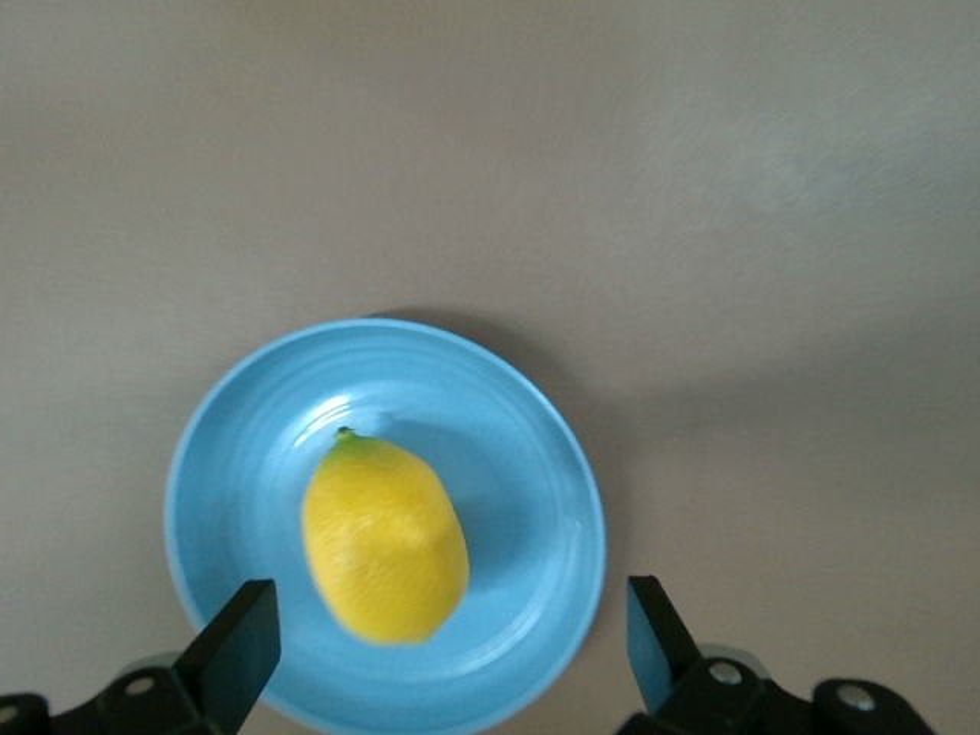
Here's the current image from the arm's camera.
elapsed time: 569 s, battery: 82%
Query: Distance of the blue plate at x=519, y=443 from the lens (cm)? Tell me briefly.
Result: The distance between the lens and the blue plate at x=519, y=443 is 27 centimetres.
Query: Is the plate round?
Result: Yes, it's round.
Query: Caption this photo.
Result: A yellow lemon rests on a blue plate between two black gripper fingers.
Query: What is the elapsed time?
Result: 569 seconds
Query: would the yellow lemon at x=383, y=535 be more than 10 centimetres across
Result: no
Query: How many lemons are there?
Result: There is one lemon.
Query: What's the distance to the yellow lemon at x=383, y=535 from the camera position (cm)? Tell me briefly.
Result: The distance from the camera to the yellow lemon at x=383, y=535 is 22 centimetres.
